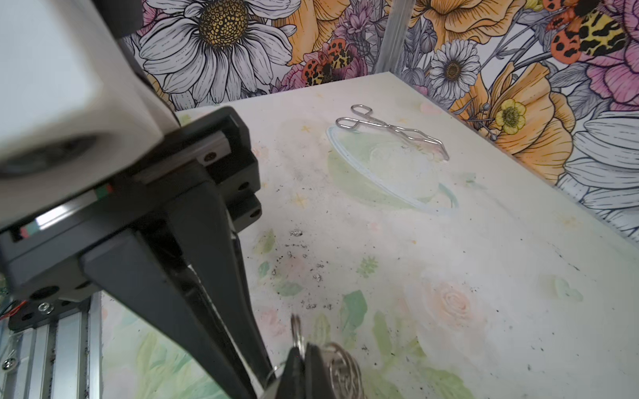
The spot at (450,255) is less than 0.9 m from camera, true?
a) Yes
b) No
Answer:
a) Yes
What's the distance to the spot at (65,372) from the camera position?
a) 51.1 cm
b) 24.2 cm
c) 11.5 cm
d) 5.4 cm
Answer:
b) 24.2 cm
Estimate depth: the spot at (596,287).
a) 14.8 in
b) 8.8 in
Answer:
a) 14.8 in
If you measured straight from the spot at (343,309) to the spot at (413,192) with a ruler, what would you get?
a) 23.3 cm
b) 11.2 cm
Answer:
a) 23.3 cm
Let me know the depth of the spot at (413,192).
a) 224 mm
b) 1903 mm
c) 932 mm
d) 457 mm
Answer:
d) 457 mm
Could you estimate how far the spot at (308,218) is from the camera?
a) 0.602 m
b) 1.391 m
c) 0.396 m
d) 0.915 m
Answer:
c) 0.396 m
